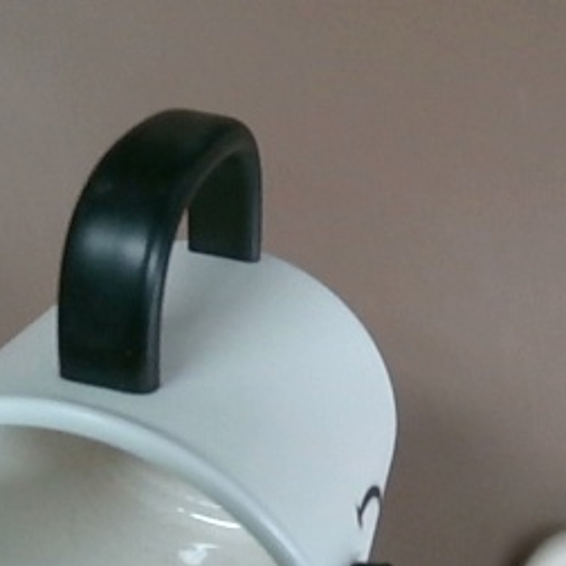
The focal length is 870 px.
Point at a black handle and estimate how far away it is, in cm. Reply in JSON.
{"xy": [183, 160], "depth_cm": 13.5}
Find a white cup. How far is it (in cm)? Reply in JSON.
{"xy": [41, 528], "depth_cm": 19.0}
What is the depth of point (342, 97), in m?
0.443
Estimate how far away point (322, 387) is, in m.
0.163
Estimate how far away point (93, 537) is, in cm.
19.9
